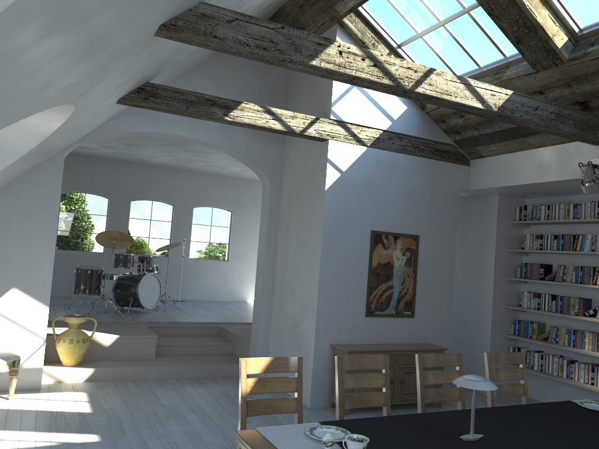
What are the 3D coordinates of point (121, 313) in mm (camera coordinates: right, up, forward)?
(-3023, -1504, 8805)

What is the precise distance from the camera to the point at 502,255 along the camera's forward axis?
23.8 feet

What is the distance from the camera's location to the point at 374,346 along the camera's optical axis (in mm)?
6107

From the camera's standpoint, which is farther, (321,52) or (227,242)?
(227,242)

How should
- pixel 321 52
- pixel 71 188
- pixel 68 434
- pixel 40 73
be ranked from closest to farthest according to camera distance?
1. pixel 40 73
2. pixel 321 52
3. pixel 68 434
4. pixel 71 188

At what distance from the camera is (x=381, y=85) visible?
160 inches

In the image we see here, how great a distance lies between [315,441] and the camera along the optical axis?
2.75m

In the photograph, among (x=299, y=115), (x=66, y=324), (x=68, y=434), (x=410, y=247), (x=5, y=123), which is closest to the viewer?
(x=5, y=123)

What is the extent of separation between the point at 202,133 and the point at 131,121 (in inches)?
35.0

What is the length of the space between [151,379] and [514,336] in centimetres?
487

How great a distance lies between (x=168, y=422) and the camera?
16.5 feet

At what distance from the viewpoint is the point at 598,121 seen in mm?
5178

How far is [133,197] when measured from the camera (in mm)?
11272

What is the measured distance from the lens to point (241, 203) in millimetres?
12382

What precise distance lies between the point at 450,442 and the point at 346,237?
135 inches

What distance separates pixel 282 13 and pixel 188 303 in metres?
6.58

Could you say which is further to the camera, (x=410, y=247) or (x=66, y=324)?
(x=66, y=324)

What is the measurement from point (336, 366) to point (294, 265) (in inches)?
112

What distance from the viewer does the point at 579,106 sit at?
5.21 metres

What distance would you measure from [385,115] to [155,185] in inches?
261

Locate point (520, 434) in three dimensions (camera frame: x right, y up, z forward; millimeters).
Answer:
(1330, -1266, 3123)

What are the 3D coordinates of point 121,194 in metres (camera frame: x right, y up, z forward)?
(-3.84, 0.65, 11.17)

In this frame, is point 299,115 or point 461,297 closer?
point 299,115
